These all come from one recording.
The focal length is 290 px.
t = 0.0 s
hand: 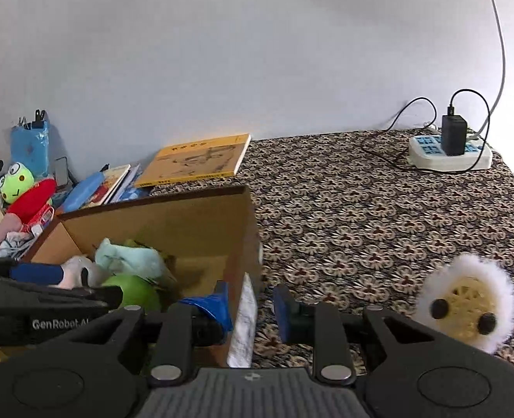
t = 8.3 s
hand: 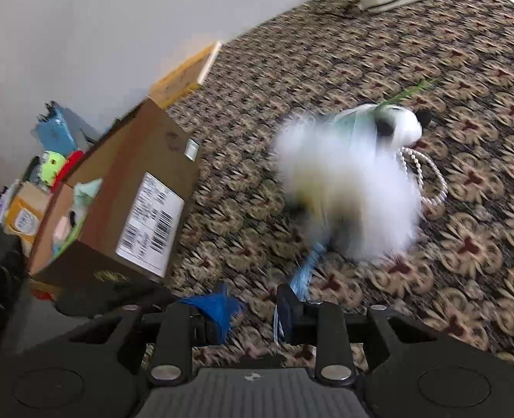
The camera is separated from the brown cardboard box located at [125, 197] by 10.8 inches.
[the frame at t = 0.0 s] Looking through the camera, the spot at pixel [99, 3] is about 20.8 inches away.
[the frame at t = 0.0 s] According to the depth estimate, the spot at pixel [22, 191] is 26.1 inches from the camera.
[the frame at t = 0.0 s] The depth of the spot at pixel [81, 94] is 27.7 inches.
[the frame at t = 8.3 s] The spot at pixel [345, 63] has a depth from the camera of 12.2 inches.
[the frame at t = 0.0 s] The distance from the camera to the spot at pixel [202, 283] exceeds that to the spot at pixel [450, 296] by 6.0 inches.
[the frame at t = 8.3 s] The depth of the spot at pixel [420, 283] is 6.1 inches.
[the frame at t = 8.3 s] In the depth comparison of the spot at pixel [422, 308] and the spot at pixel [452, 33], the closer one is the spot at pixel [422, 308].
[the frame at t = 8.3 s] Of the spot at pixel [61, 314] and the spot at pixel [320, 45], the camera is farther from the spot at pixel [320, 45].
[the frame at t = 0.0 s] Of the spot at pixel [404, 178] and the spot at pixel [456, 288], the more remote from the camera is the spot at pixel [404, 178].
